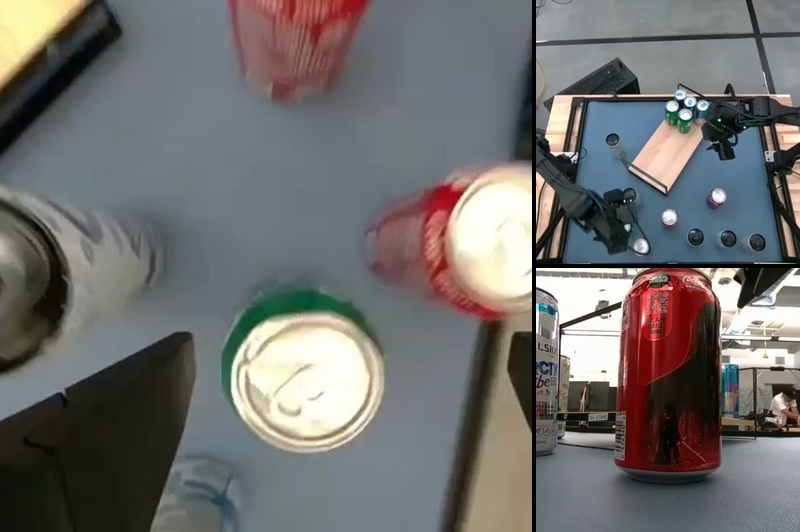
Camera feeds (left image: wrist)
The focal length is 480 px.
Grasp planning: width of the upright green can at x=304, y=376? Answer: 0.060 m
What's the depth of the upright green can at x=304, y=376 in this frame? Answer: 0.172 m
